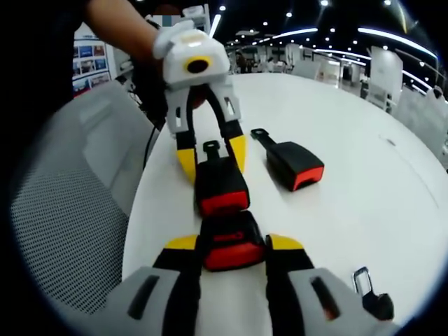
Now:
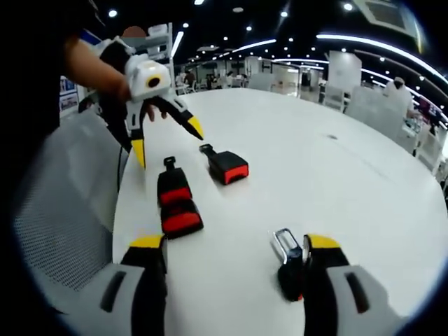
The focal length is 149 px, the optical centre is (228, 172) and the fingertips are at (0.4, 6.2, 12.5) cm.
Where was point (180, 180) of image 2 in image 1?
[231, 179]
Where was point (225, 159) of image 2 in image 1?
[291, 154]
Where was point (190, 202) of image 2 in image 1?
[247, 219]
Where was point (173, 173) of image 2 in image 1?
[217, 167]
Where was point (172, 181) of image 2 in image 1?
[218, 182]
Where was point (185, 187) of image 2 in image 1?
[240, 192]
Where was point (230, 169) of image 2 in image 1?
[303, 171]
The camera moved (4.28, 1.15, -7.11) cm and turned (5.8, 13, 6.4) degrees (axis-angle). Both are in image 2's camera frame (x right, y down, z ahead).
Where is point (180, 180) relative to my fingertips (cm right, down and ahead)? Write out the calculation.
In image 1: (231, 179)
Lens distortion: too large to triangulate
Depth ≈ 21.1 cm
Right of the camera ≈ -7.0 cm
Down from the camera ≈ 1.1 cm
From the fingertips = (right, down, depth) - fingertips = (-7.0, 1.1, 21.1) - (0.4, 6.2, 12.5) = (-7.4, -5.1, 8.6) cm
Would closing now pinch that exact spot? no
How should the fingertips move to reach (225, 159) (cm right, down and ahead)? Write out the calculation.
In image 1: (291, 154)
Lens distortion: too large to triangulate
Depth ≈ 25.4 cm
Right of the camera = (x - centre x) · depth / focal length = (225 - 228) · 25.4 / 149 = -0.5 cm
Down from the camera = (y - centre y) · depth / focal length = (159 - 172) · 25.4 / 149 = -2.2 cm
From the fingertips = (right, down, depth) - fingertips = (-0.5, -2.2, 25.4) - (0.4, 6.2, 12.5) = (-0.9, -8.4, 12.9) cm
Would closing now pinch that exact spot? no
